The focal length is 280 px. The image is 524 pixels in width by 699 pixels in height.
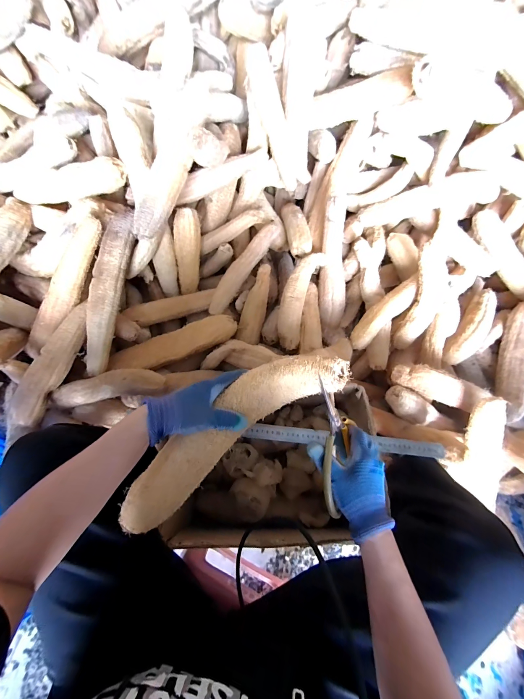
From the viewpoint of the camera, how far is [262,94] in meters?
0.765

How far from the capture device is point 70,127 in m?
0.790

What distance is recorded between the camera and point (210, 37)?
35.06 inches

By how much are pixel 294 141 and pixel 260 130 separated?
0.102 meters

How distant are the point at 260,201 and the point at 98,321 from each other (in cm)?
62.3

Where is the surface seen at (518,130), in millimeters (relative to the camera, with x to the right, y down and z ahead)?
(802, -685, 883)

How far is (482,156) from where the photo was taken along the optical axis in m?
0.965

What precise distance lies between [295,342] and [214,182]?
1.696ft

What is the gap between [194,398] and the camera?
37.3 centimetres

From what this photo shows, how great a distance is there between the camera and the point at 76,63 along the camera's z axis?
0.837 metres

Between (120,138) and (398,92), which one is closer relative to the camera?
(120,138)

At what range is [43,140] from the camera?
81.5cm

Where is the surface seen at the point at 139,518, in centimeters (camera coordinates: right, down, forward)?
(-16.0, 22.0, 36.9)

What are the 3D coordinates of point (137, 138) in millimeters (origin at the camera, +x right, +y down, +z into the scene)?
(-290, -489, 656)

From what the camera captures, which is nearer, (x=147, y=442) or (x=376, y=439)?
(x=147, y=442)

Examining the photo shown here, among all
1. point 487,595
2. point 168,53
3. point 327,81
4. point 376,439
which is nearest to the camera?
point 487,595

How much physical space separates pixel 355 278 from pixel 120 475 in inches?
33.00

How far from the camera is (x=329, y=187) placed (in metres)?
0.882

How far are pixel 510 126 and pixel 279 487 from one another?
50.51 inches

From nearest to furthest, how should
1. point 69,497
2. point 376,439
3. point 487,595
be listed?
point 69,497, point 487,595, point 376,439

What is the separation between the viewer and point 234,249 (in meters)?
0.947

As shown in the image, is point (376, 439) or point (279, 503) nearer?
point (376, 439)

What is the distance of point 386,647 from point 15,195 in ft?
4.030
